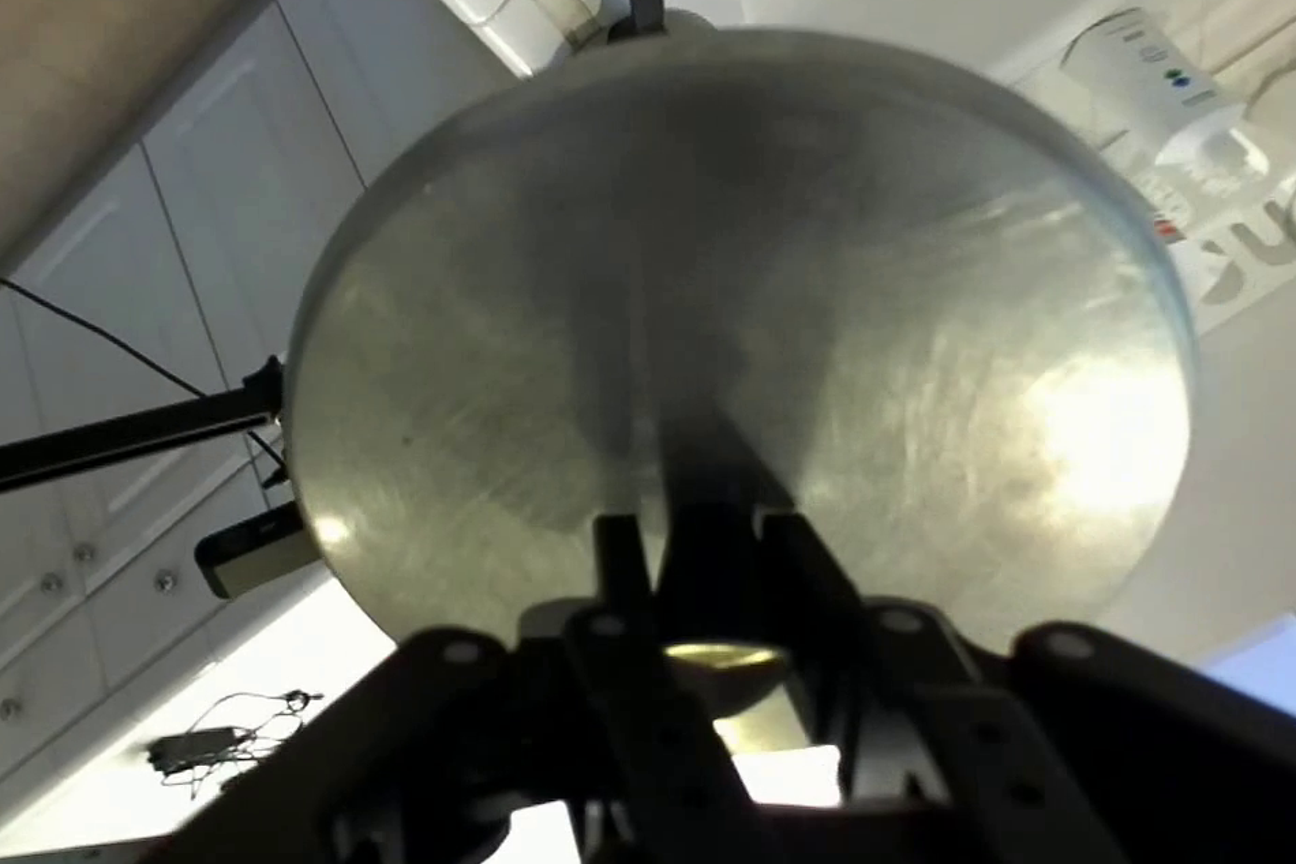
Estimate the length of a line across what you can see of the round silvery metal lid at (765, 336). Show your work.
True size: about 13.3 cm
Endpoints: (294, 329), (1191, 344)
Size in the image = sqrt((1191 - 294)^2 + (344 - 329)^2) = 897 px
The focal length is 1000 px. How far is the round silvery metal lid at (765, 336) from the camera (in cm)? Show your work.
Distance = focal length * true size / size in the image = 1000 * 13.3 / 897 = 14.8 cm
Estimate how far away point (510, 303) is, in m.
0.149
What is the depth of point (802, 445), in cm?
15.8
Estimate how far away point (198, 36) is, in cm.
149.6
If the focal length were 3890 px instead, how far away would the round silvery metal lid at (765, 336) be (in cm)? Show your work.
Distance = focal length * true size / size in the image = 3890 * 13.3 / 897 = 57.7 cm
